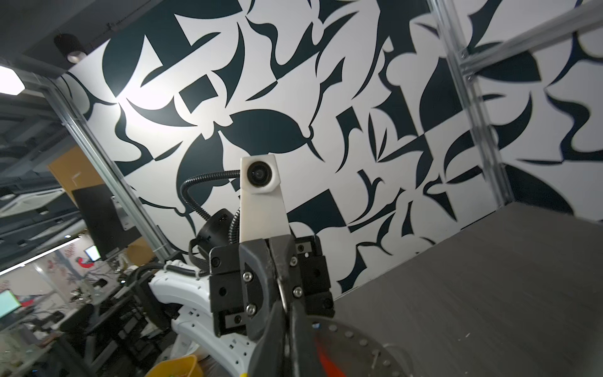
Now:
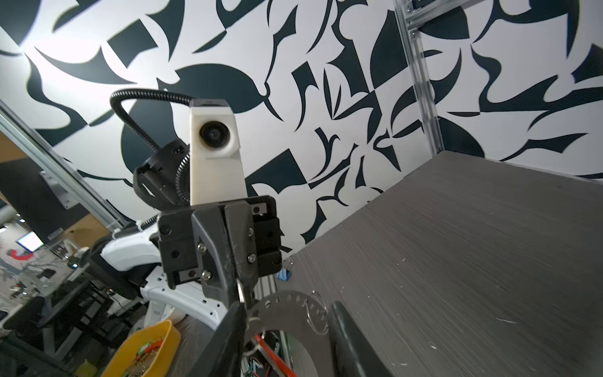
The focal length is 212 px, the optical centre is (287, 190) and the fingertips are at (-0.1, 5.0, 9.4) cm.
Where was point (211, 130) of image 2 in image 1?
[257, 170]
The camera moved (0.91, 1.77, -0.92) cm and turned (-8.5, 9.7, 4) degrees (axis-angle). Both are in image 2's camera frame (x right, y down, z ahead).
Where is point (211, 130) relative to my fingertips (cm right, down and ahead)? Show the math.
Match in image 1: (257, 170)
Lens distortion: small, but non-square pixels can throw off triangulation
Depth ~ 15.8 cm
Right of the camera ~ -5.7 cm
Down from the camera ~ -4.2 cm
From the fingertips = (right, down, depth) - fingertips = (-5.7, -4.2, 15.8) - (-0.1, 5.0, 9.4) = (-5.6, -9.2, 6.4) cm
Between the fingers? no
